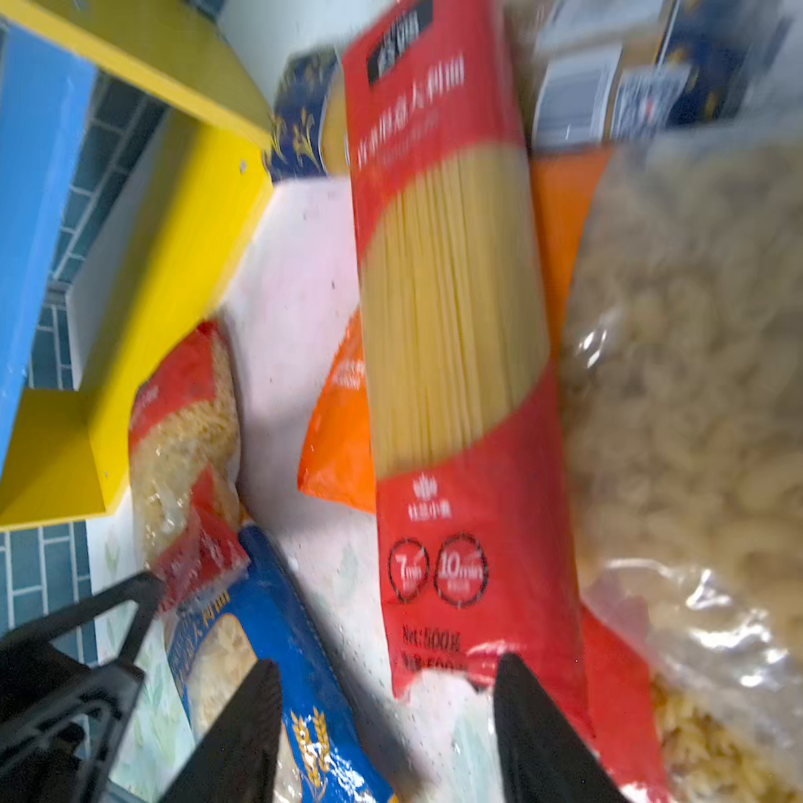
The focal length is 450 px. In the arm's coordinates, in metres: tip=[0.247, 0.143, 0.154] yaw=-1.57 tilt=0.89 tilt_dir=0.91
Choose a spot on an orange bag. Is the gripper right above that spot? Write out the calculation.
Orange bag: at (335, 470)
Going straight down, the gripper lands at: (513, 599)
Error right in the image: about -0.129 m
Error up in the image: about 0.028 m
Image right, in the arm's axes = (cos(yaw), sin(yaw)) = (cos(-1.57), sin(-1.57)) = (0.001, -1.000)
Image up, in the arm's axes = (-sin(yaw), cos(yaw)) = (1.000, 0.001)
Move = error right * image right + error up * image up = -0.129 * (0.001, -1.000) + 0.028 * (1.000, 0.001) = (0.028, 0.129) m
Target = tip + move = (0.247, 0.143) + (0.028, 0.129) = (0.275, 0.272) m
Distance to move = sqrt(0.028^2 + 0.129^2) = 0.132 m
Lined up (within 0.02 m)? 0.132 >= 0.02, so no
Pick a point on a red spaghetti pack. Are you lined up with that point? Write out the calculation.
Red spaghetti pack: at (473, 516)
Going straight down, the gripper lands at: (513, 599)
Error right in the image: about -0.014 m
Error up in the image: about 0.022 m
Image right, in the arm's axes = (cos(yaw), sin(yaw)) = (cos(-1.57), sin(-1.57)) = (0.001, -1.000)
Image up, in the arm's axes = (-sin(yaw), cos(yaw)) = (1.000, 0.001)
Move = error right * image right + error up * image up = -0.014 * (0.001, -1.000) + 0.022 * (1.000, 0.001) = (0.022, 0.014) m
Target = tip + move = (0.247, 0.143) + (0.022, 0.014) = (0.269, 0.157) m
Distance to move = sqrt(0.022^2 + 0.014^2) = 0.026 m
Lined up (within 0.02 m)? 0.026 >= 0.02, so no
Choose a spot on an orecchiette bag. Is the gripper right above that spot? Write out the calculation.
Orecchiette bag: at (785, 361)
Going straight down, the gripper lands at: (513, 599)
Error right in the image: about 0.063 m
Error up in the image: about 0.066 m
Image right, in the arm's axes = (cos(yaw), sin(yaw)) = (cos(-1.57), sin(-1.57)) = (0.001, -1.000)
Image up, in the arm's axes = (-sin(yaw), cos(yaw)) = (1.000, 0.001)
Move = error right * image right + error up * image up = 0.063 * (0.001, -1.000) + 0.066 * (1.000, 0.001) = (0.066, -0.063) m
Target = tip + move = (0.247, 0.143) + (0.066, -0.063) = (0.313, 0.080) m
Distance to move = sqrt(0.066^2 + (-0.063)^2) = 0.091 m
Lined up (within 0.02 m)? 0.091 >= 0.02, so no
